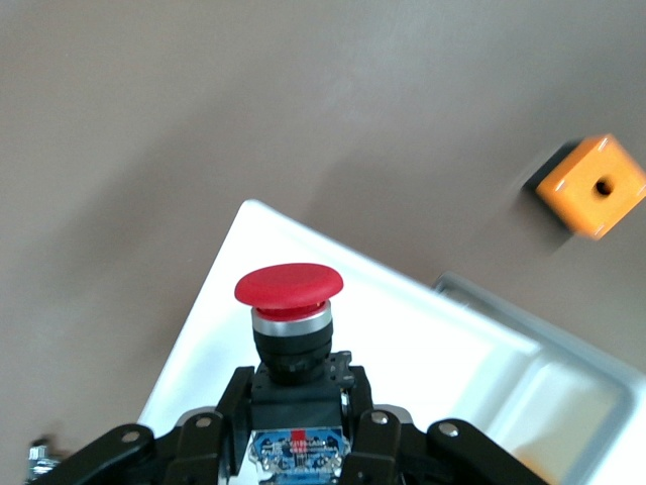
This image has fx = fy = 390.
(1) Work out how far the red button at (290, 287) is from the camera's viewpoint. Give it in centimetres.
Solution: 13.8
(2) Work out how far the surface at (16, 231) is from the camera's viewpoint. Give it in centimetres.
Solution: 45.4
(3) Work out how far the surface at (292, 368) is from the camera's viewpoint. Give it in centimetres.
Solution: 13.7
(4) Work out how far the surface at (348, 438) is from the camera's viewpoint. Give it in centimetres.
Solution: 14.2
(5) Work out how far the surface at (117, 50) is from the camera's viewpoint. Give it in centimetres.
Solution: 42.3
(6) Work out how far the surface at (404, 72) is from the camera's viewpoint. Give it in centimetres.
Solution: 43.7
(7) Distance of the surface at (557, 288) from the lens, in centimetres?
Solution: 48.9
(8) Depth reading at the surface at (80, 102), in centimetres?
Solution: 43.1
